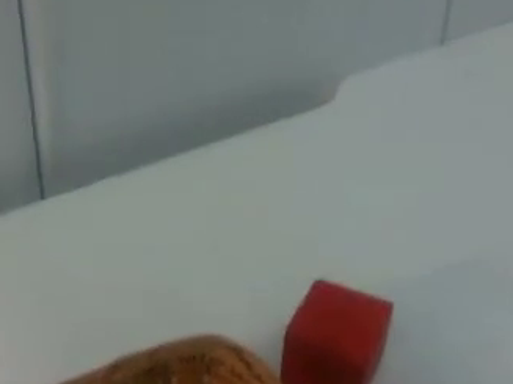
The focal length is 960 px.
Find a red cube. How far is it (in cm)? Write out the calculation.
Position in the image: (336, 333)
Opposite edges: (287, 326), (379, 360)
Span in pixels = √((379 − 287)² + (360 − 326)²) = 98 px
Real span ≈ 5.3 cm
Distance = focal length × real span ÷ span in pixels = 960 × 5.3 ÷ 98 = 51.9 cm
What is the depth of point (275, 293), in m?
0.634
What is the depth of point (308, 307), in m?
0.553
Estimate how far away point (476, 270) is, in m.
0.653
